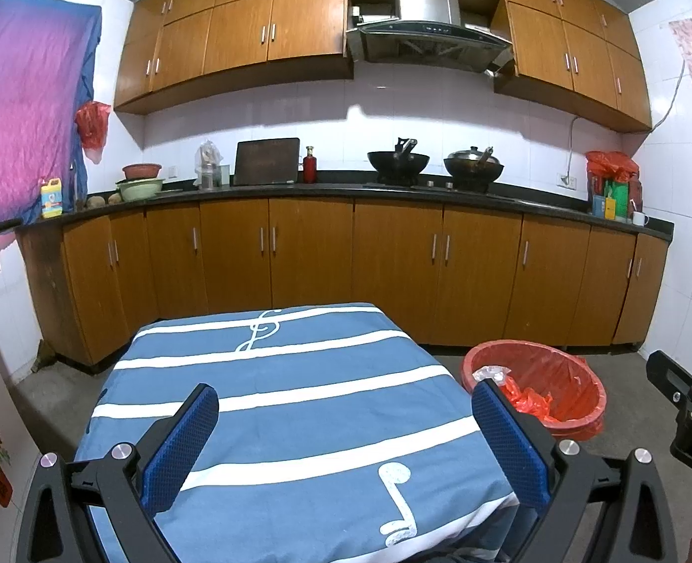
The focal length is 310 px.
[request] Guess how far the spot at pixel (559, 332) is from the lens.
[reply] 4.3 ft
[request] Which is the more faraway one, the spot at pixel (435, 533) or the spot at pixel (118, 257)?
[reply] the spot at pixel (118, 257)
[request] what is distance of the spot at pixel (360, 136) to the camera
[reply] 5.6 ft
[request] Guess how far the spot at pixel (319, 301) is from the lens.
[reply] 4.7 ft
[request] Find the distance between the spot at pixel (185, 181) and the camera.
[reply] 6.2 ft
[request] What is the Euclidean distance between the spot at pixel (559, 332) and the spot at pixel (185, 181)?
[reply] 8.3 ft
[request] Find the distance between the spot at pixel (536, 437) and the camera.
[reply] 0.2 ft
